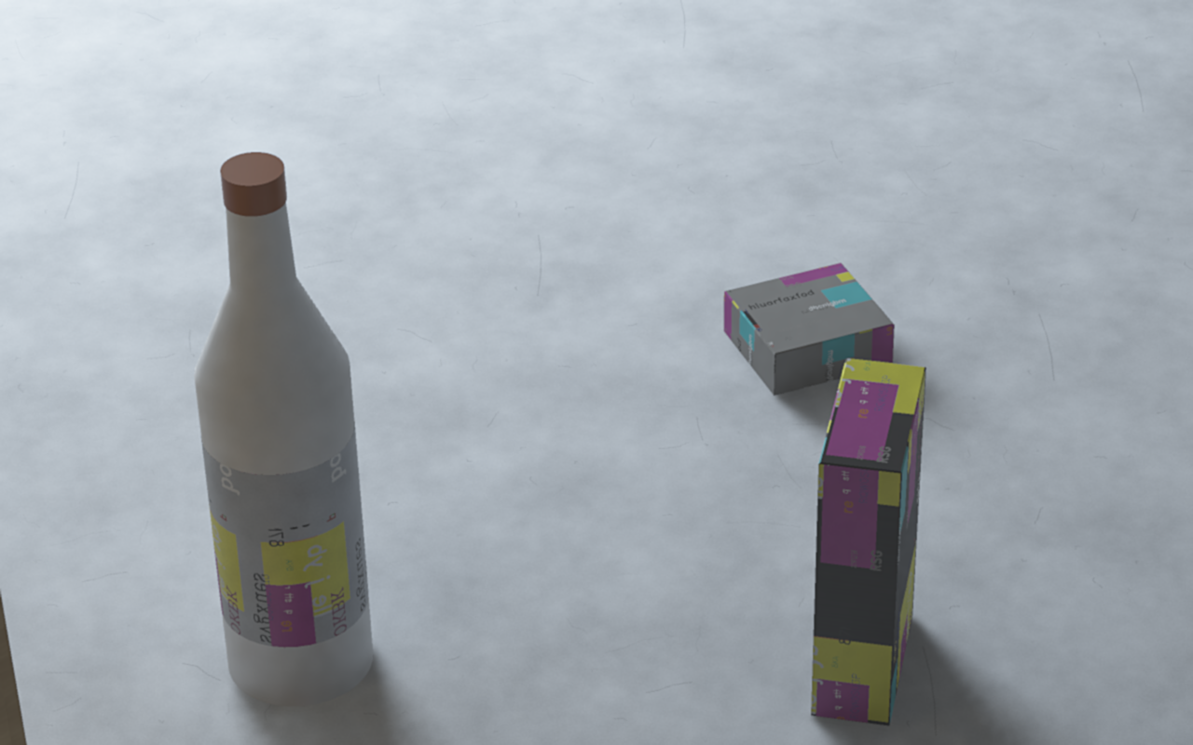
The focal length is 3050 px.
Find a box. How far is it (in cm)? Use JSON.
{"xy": [867, 540], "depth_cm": 147.9}
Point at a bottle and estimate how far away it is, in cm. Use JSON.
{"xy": [281, 463], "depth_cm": 147.5}
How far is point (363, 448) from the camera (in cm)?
174.5
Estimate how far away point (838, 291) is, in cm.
181.2
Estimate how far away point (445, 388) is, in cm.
179.0
